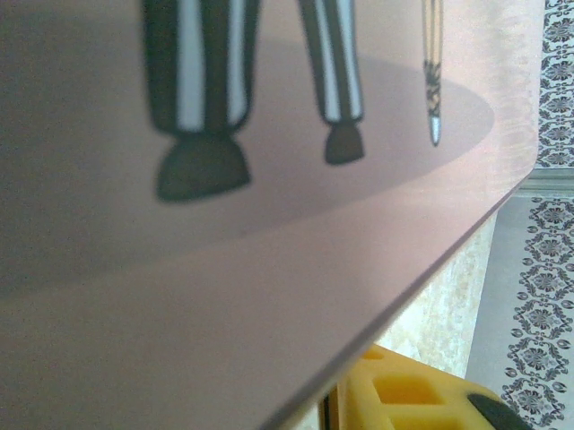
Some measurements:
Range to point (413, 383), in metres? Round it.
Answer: It's 0.06 metres away.
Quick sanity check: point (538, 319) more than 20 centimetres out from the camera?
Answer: Yes.
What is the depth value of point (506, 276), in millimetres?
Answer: Somewhere near 577 millimetres.
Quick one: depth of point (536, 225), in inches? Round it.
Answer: 23 inches from the camera.
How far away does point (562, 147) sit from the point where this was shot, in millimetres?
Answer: Point (562, 147) sits about 550 millimetres away.
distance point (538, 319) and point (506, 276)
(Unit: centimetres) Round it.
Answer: About 8 centimetres apart.
